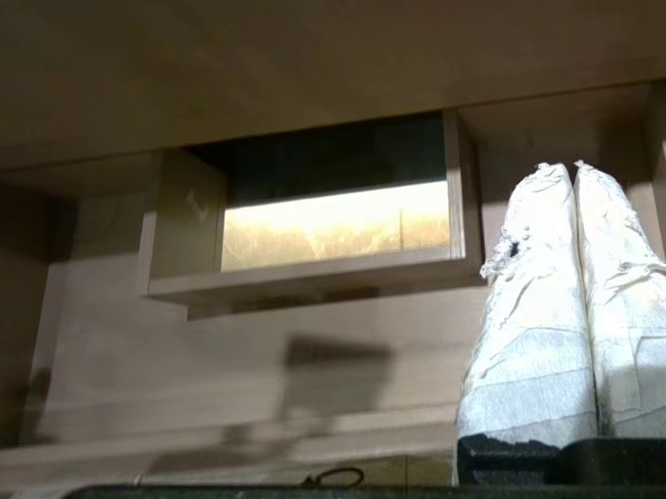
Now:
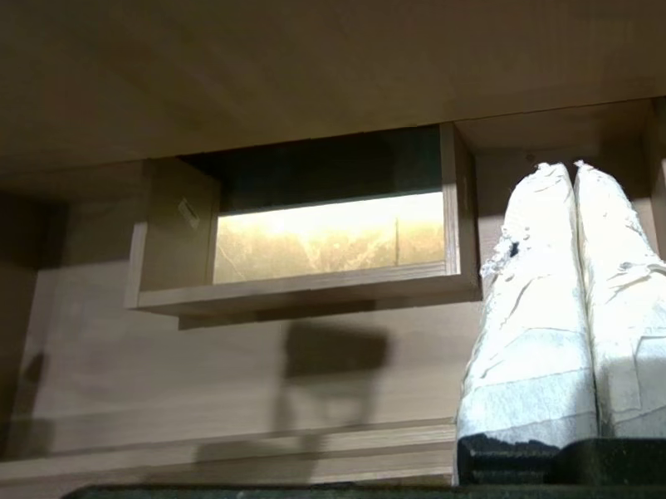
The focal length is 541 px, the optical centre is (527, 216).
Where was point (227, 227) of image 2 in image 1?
[233, 223]
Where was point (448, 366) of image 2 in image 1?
[453, 350]
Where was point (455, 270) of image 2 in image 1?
[460, 253]
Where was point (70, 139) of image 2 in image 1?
[80, 129]
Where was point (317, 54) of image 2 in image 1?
[323, 37]
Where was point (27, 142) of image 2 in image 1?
[39, 131]
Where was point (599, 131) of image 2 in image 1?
[600, 117]
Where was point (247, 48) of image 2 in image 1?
[255, 31]
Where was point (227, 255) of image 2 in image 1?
[232, 250]
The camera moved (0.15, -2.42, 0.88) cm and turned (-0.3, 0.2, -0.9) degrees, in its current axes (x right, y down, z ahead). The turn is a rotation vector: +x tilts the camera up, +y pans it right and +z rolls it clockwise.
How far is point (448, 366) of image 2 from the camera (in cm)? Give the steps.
Same point in image 1: (453, 350)
Lens distortion: small
Without the rotation = (453, 350) rotated by (0.3, -0.2, 0.9) degrees = (449, 346)
Parallax in y = 346 - 366 = -20 px
Pixels from centre = 346 - 216 = 130 px
Depth = (focal length * move down - pixels from centre * move ahead) / parallax = (541 * (-2.42) - 130 * 0.88) / (-20) = (-1309.22 - 114.4) / (-20) = -1423.62 / (-20) = 71.2 cm
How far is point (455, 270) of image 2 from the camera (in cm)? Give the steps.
Same point in image 1: (460, 253)
Lens distortion: small
Without the rotation = (460, 253) rotated by (0.3, -0.2, 0.9) degrees = (458, 249)
Parallax in y = 249 - 270 = -21 px
Pixels from centre = 249 - 216 = 33 px
Depth = (focal length * move down - pixels from centre * move ahead) / parallax = (541 * (-2.42) - 33 * 0.88) / (-21) = (-1309.22 - 29.04) / (-21) = -1338.26 / (-21) = 63.7 cm
